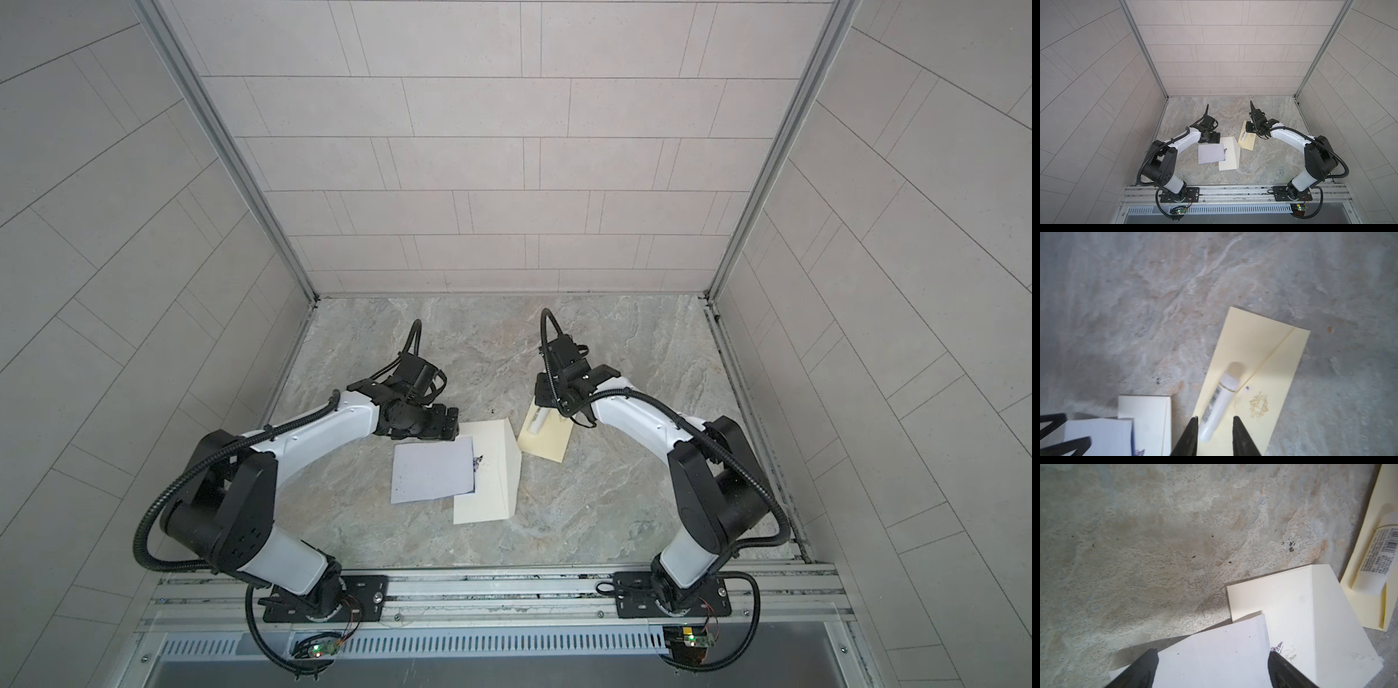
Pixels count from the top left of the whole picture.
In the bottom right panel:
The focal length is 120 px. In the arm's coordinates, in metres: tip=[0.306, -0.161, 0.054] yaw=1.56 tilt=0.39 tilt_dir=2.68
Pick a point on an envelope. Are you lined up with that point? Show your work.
Envelope: at (1291, 609)
Where the gripper would land: (1204, 626)
Offset right in the image ≈ 0.110 m
Offset up in the image ≈ 0.013 m
Image right, in the arm's axes = (cos(yaw), sin(yaw)) = (cos(1.56), sin(1.56)) = (0.011, 1.000)
Image up, in the arm's axes = (-sin(yaw), cos(yaw)) = (-1.000, 0.011)
Move = offset right × image right + offset up × image up = 0.110 × (0.011, 1.000) + 0.013 × (-1.000, 0.011) = (-0.012, 0.110) m
Goal = tip + move = (0.306, -0.161) + (-0.012, 0.110) = (0.294, -0.051) m
Length of the move = √((-0.012)² + 0.110²) = 0.111 m
Lined up (within 0.02 m)? 0.111 ≥ 0.02, so no
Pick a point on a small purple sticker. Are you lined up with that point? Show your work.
Small purple sticker: at (1279, 647)
Where the gripper would land: (1204, 626)
Offset right in the image ≈ 0.096 m
Offset up in the image ≈ -0.033 m
Image right, in the arm's axes = (cos(yaw), sin(yaw)) = (cos(1.56), sin(1.56)) = (0.011, 1.000)
Image up, in the arm's axes = (-sin(yaw), cos(yaw)) = (-1.000, 0.011)
Move = offset right × image right + offset up × image up = 0.096 × (0.011, 1.000) + (-0.033) × (-1.000, 0.011) = (0.034, 0.096) m
Goal = tip + move = (0.306, -0.161) + (0.034, 0.096) = (0.340, -0.065) m
Length of the move = √(0.034² + 0.096²) = 0.102 m
Lined up (within 0.02 m)? 0.102 ≥ 0.02, so no
